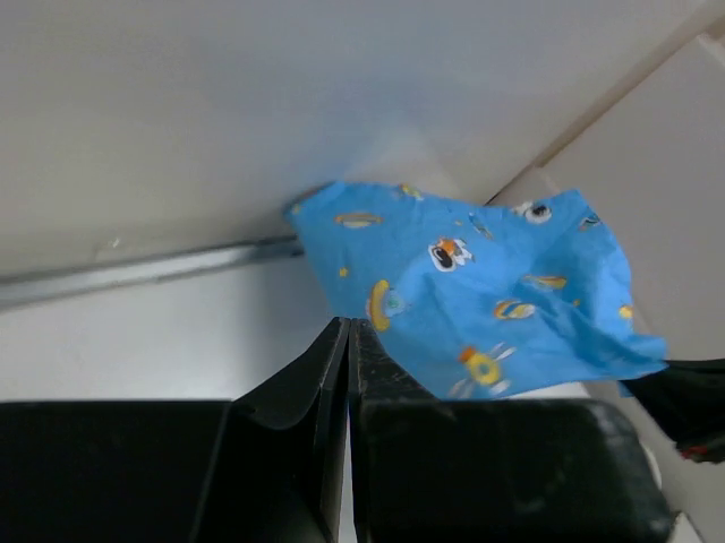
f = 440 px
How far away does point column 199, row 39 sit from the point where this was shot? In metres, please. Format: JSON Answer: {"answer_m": 0.304}
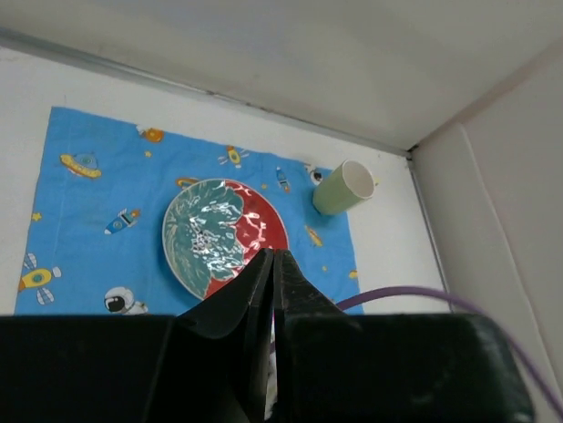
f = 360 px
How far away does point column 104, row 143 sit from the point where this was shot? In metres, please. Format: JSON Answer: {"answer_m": 0.543}
